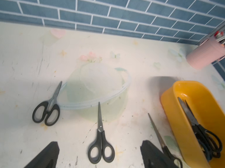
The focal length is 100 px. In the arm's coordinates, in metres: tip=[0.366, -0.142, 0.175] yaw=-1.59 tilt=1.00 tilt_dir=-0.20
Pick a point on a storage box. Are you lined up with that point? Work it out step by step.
Storage box: at (175, 121)
Going straight down, the gripper lands at: (81, 143)
Gap right in the image ~ 0.262 m
Gap up in the image ~ 0.049 m
Image right, in the arm's axes = (cos(yaw), sin(yaw)) = (cos(-1.59), sin(-1.59)) = (-0.019, -1.000)
Image up, in the arm's axes = (-sin(yaw), cos(yaw)) = (1.000, -0.019)
Move = gap right * image right + gap up * image up = 0.262 * (-0.019, -1.000) + 0.049 * (1.000, -0.019) = (0.044, -0.263) m
Goal = tip + move = (0.366, -0.142) + (0.044, -0.263) = (0.410, -0.405) m
Length of the move = sqrt(0.044**2 + (-0.263)**2) = 0.267 m
Lined up (within 0.02 m)? 0.267 >= 0.02, so no
